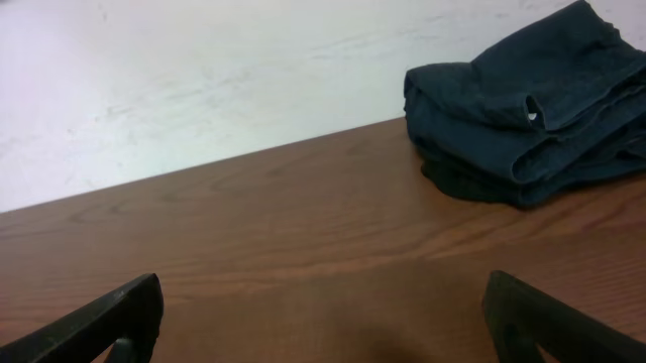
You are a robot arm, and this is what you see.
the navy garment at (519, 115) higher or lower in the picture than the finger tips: higher
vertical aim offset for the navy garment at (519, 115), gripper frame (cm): 0.3 up
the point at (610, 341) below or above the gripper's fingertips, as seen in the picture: below
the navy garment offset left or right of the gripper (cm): 17.7 right
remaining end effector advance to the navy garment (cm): 21.8
